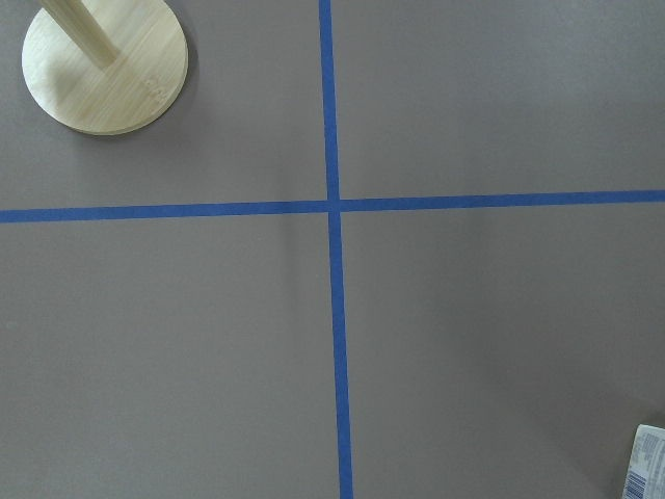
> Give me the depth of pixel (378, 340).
Approximately 38.4 cm.
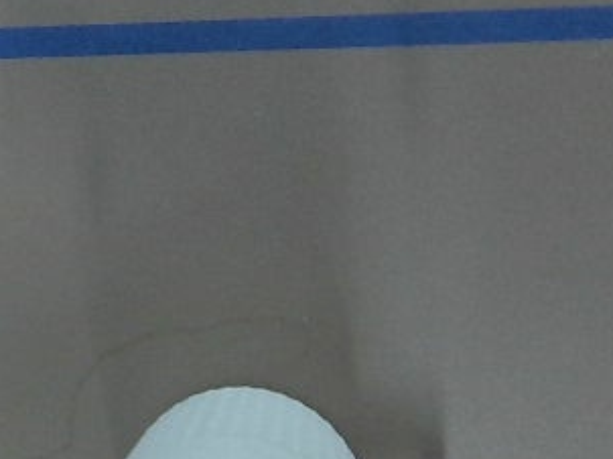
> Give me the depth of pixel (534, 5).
Approximately 28.8 cm.
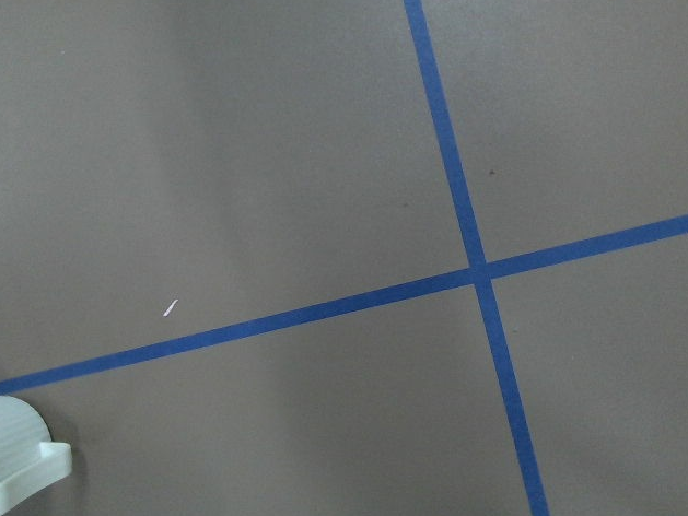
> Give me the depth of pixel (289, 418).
Approximately 33.1 cm.
